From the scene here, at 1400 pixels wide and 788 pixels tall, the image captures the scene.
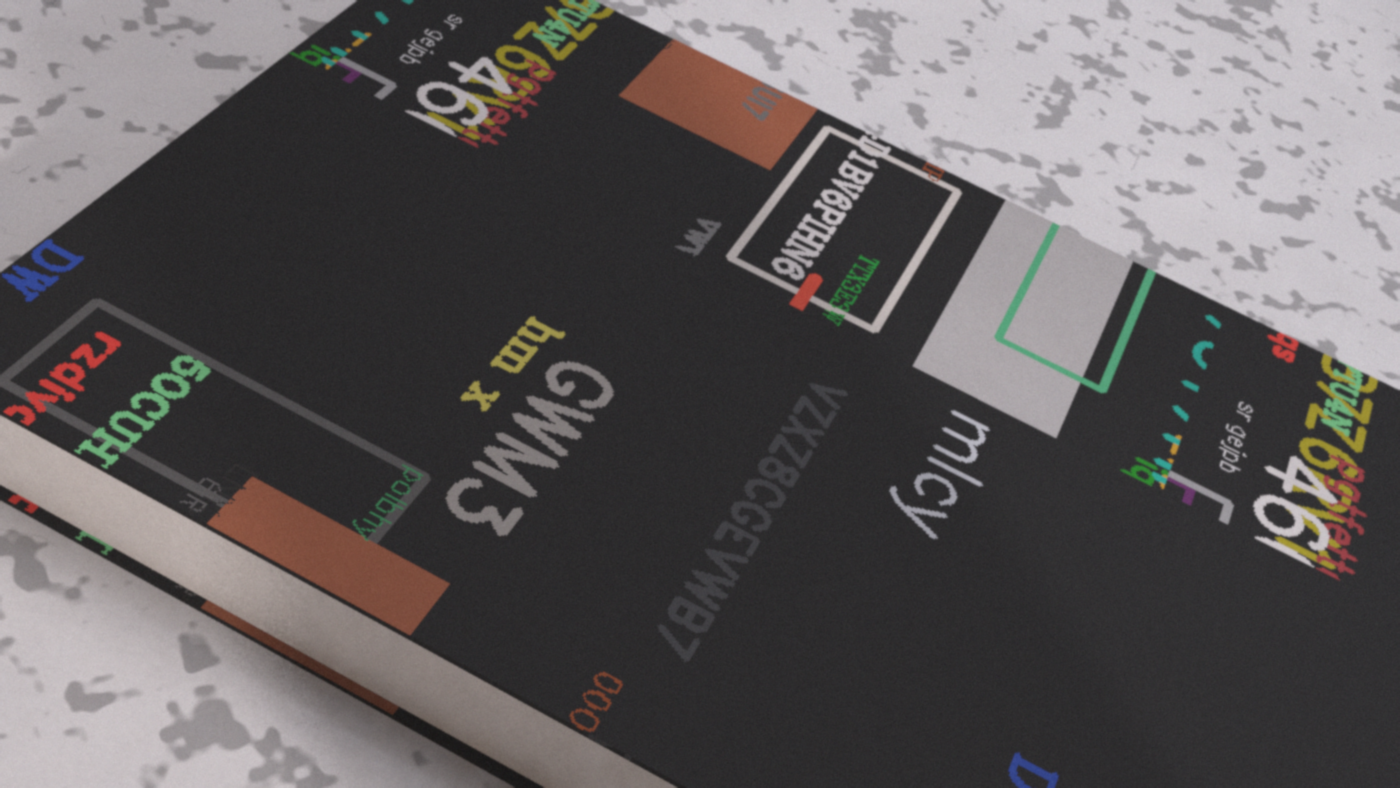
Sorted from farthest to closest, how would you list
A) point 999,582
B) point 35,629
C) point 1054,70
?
point 1054,70
point 999,582
point 35,629

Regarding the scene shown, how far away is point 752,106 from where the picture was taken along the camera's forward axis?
0.298m

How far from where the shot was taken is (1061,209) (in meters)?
0.332

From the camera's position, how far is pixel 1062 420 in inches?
10.30

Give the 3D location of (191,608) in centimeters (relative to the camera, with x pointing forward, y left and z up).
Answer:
(22.2, 6.6, -2.8)

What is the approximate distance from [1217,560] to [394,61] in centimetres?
15.1

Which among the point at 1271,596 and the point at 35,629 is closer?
the point at 35,629

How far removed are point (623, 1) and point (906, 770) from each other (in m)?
0.187

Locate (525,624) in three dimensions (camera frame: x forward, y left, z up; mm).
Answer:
(211, 21, -28)

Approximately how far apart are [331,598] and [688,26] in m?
0.170

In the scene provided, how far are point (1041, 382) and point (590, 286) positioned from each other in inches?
2.80

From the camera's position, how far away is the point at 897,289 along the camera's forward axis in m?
0.273

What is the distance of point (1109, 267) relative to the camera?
0.291m

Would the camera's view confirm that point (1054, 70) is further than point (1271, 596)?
Yes

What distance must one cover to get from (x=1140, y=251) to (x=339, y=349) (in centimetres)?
16.4

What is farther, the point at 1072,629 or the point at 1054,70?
the point at 1054,70

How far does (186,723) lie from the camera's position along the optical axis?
0.211 m

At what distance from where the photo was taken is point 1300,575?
0.251m

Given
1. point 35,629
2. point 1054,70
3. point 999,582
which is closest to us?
point 35,629

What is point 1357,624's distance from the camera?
24.7 cm

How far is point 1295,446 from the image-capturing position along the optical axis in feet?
0.889

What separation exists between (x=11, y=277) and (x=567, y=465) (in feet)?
0.256

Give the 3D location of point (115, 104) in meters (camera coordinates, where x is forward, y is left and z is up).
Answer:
(0.286, 0.097, 0.048)
